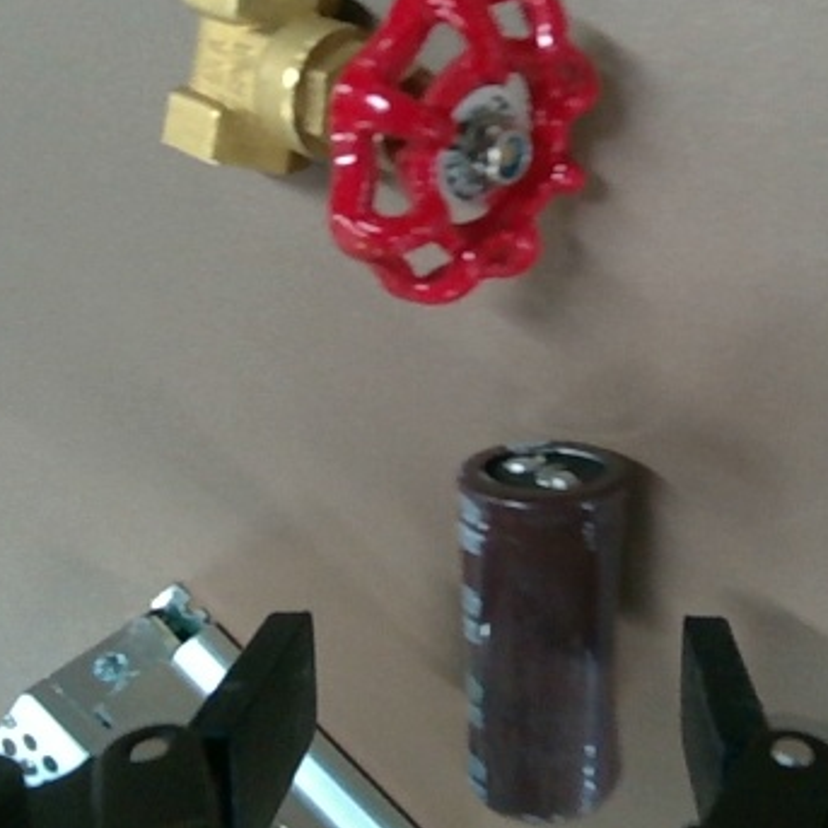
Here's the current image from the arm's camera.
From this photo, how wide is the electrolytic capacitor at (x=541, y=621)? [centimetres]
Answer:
2.6 centimetres
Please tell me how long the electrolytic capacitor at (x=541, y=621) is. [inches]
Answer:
2.6 inches
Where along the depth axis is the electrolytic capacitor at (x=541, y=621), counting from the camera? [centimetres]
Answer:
15.4 centimetres
